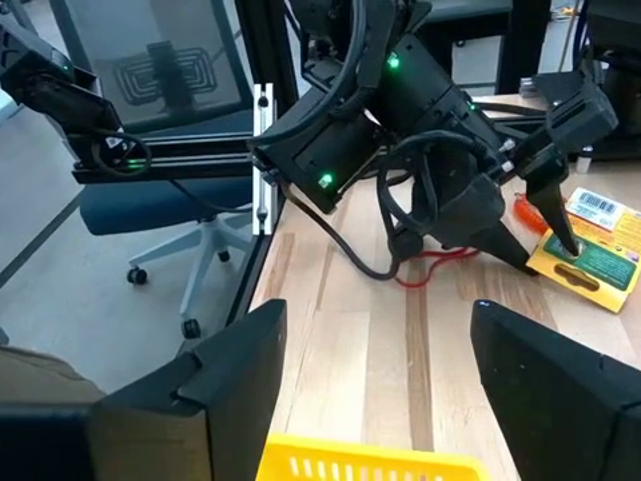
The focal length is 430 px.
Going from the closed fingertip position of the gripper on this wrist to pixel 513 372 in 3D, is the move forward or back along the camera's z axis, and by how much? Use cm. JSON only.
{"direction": "back", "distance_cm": 2.6}

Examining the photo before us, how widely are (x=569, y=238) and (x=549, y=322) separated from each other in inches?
2.54

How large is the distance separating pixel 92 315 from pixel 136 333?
0.221 m

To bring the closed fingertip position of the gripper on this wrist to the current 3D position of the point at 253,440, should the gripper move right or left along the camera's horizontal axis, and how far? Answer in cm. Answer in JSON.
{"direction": "left", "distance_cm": 2.7}

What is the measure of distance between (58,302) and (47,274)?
8.13 inches

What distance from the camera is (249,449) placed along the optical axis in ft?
0.258

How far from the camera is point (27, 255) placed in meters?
1.907

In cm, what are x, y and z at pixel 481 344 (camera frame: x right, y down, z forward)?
(3.7, 2.4, 9.7)

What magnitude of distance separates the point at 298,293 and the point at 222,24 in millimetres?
1268

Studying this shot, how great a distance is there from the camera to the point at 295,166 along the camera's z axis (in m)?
0.289

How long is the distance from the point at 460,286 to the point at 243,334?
0.287 m

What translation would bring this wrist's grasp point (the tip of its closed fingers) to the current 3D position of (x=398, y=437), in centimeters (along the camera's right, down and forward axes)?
(3.2, 10.0, 15.0)

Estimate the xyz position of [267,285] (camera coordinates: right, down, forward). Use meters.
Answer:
(-0.045, 0.038, 0.375)

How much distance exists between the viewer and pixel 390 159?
11.60 inches

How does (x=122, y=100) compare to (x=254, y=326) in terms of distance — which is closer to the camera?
(x=254, y=326)

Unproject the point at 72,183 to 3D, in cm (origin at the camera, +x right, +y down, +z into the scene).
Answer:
(-132.0, -30.3, 236.2)

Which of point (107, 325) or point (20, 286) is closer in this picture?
point (107, 325)

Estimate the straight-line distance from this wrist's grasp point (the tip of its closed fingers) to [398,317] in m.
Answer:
0.227

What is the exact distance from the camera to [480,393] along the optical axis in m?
0.271

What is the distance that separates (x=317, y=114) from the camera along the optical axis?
0.263m

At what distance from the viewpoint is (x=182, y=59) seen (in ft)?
4.604

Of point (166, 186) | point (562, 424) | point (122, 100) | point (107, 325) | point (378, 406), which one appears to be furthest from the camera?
point (107, 325)

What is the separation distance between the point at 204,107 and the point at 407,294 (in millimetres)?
1338

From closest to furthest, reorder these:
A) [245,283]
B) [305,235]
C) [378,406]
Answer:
[378,406], [245,283], [305,235]

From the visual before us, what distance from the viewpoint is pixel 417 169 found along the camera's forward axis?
0.288m

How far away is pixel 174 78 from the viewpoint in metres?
1.425

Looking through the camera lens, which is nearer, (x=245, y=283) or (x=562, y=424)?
(x=562, y=424)
